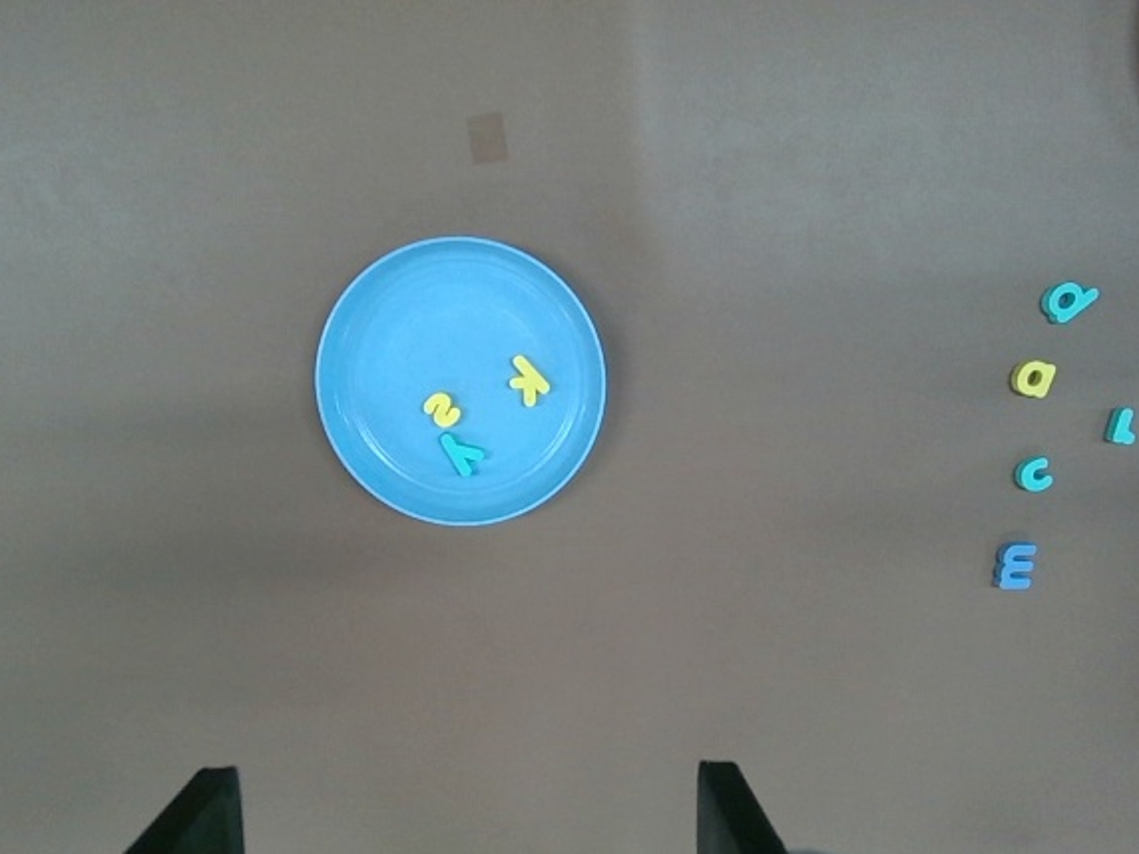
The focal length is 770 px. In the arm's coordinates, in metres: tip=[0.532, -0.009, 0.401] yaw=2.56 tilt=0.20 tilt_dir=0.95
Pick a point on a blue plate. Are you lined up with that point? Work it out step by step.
Blue plate: pixel (464, 327)
Where the gripper would land: (510, 414)
Gap right in the picture ≈ -0.030 m
Gap up in the picture ≈ 0.062 m
Picture right, in the arm's axes = (cos(yaw), sin(yaw)) = (cos(2.56), sin(2.56)) = (-0.836, 0.549)
Picture up, in the arm's axes = (-sin(yaw), cos(yaw)) = (-0.549, -0.836)
Move = gap right × picture right + gap up × picture up = -0.030 × (-0.836, 0.549) + 0.062 × (-0.549, -0.836) = (-0.009, -0.068) m
New position = tip + move = (0.532, -0.009) + (-0.009, -0.068) = (0.523, -0.077) m
Length of the move = √((-0.009)² + (-0.068)²) = 0.069 m
Lined up (within 0.02 m)? 0.069 ≥ 0.02, so no
